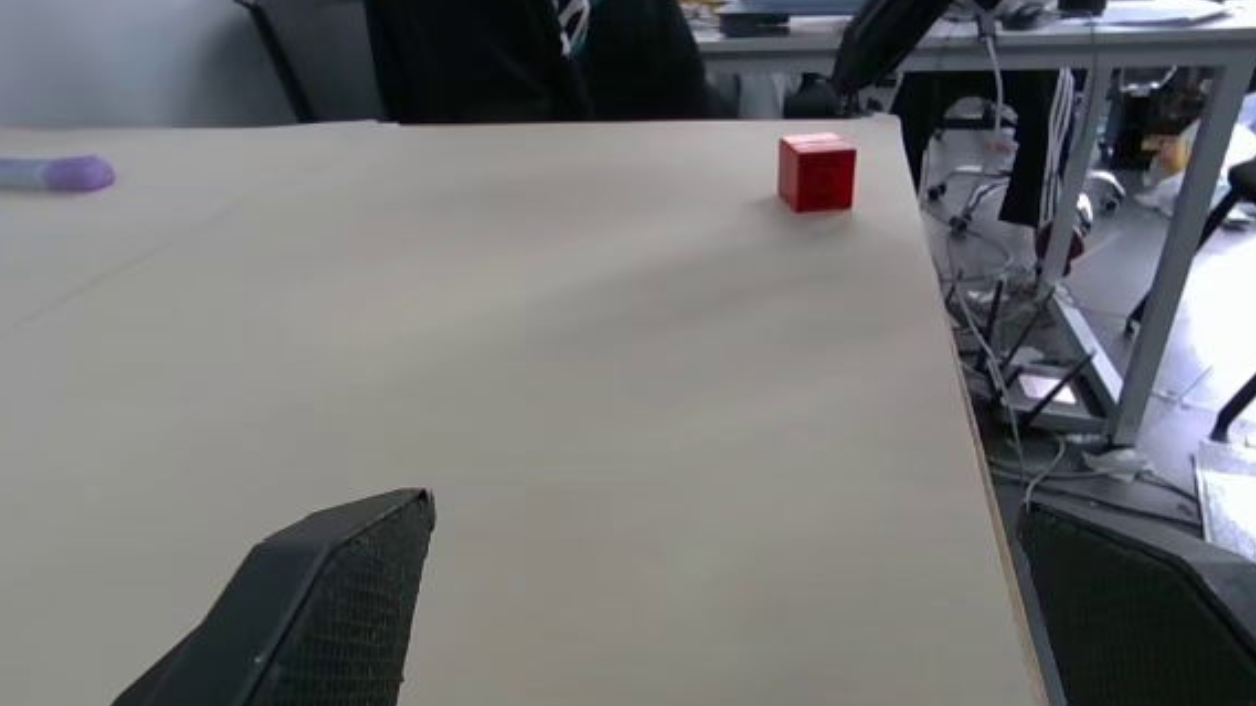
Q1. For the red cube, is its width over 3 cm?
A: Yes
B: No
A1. A

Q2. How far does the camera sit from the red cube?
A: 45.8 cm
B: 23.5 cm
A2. A

